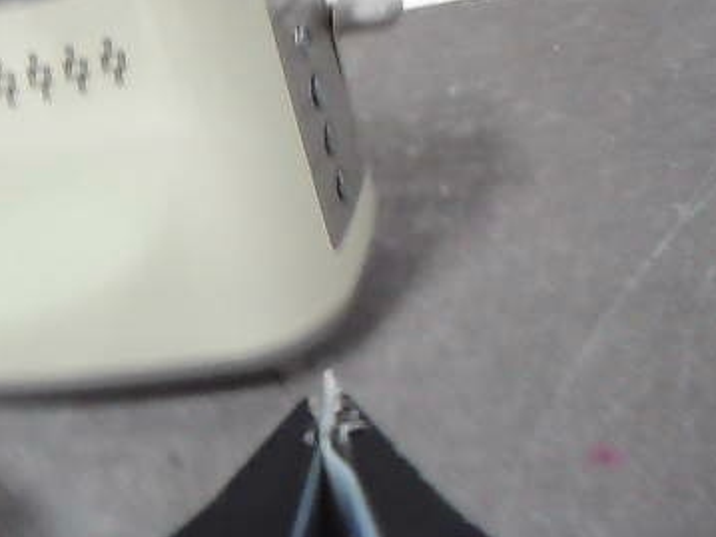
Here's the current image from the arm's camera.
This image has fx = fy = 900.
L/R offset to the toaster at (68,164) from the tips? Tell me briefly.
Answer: 91 millimetres left, approximately.
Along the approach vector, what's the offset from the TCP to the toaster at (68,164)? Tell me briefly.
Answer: Still 192 millimetres.
